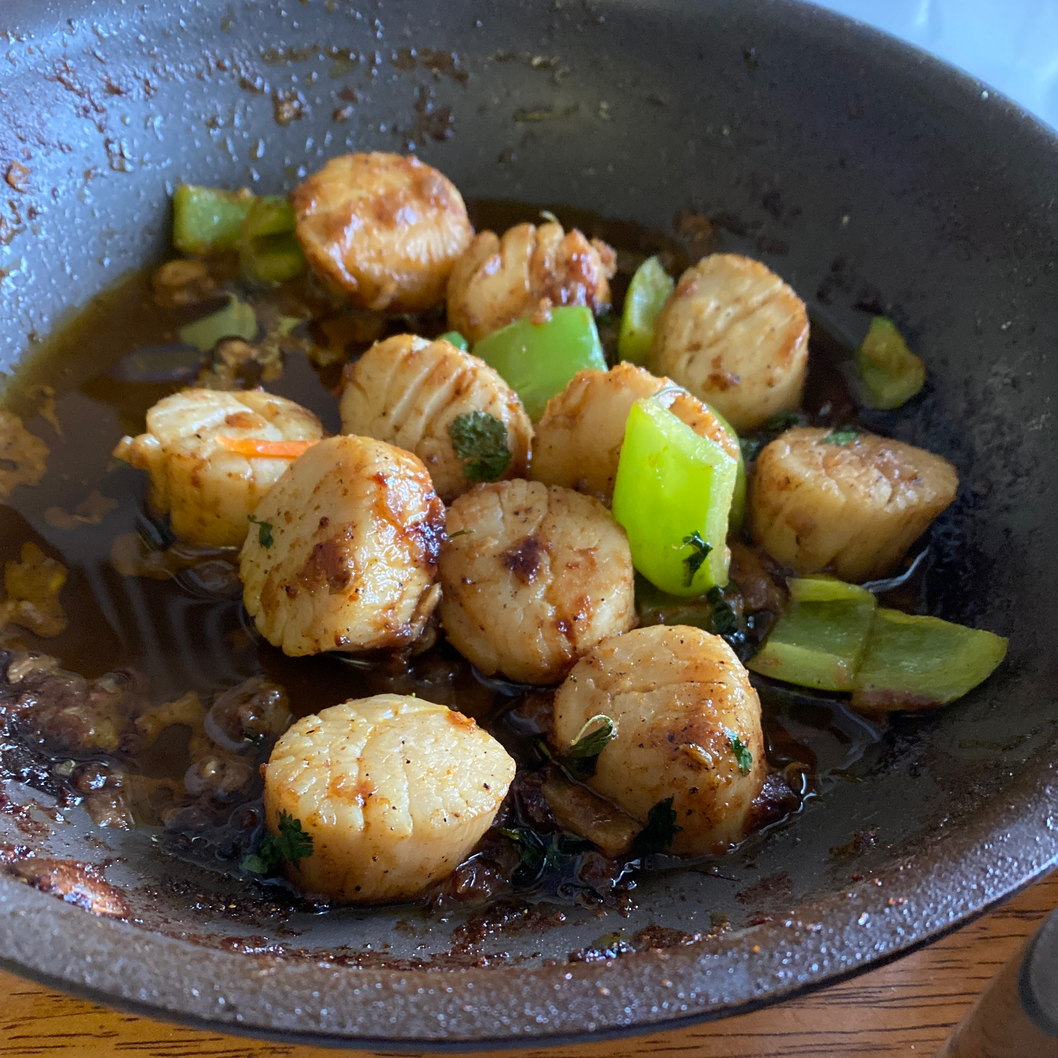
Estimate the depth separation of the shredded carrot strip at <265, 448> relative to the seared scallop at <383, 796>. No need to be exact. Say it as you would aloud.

Forty-nine millimetres

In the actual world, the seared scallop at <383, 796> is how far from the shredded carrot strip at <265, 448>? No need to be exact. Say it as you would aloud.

Seventy-eight millimetres

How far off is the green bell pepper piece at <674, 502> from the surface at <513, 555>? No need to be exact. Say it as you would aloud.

Twenty-nine millimetres

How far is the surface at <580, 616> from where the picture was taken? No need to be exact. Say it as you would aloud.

Two hundred forty-four millimetres

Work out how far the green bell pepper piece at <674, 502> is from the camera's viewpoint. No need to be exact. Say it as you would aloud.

Two hundred forty-nine millimetres

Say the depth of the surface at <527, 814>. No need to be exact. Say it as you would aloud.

Two hundred thirty-six millimetres

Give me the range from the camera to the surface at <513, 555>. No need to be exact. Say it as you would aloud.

Two hundred forty-seven millimetres

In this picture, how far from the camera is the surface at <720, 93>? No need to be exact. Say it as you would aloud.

Three hundred fourteen millimetres

